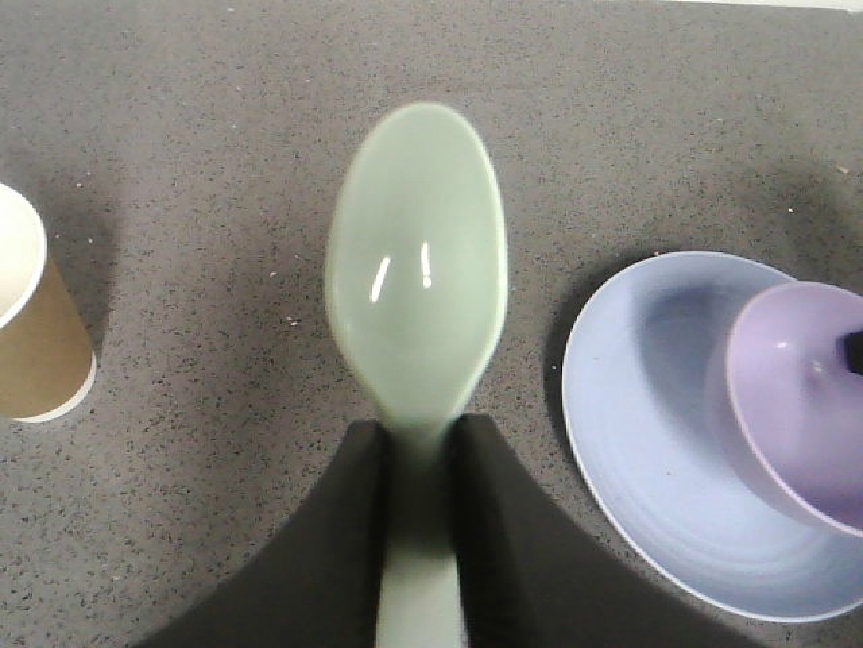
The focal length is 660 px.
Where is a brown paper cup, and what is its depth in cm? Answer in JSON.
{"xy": [46, 350], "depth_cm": 31.1}
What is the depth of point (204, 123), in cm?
47.9
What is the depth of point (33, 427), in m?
0.370
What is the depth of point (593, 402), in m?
0.406
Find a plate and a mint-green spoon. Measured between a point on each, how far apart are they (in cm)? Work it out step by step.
Plate: at (657, 473), depth ≈ 39.7 cm
Mint-green spoon: at (414, 282), depth ≈ 12.0 cm
Difference in the image plane ≈ 17.7 cm
Depth difference = 39.7 − 12.0 = 27.7 cm
Total distance = √(difference in the image plane² + depth difference²) = √(17.7² + 27.7²) = 32.9 cm
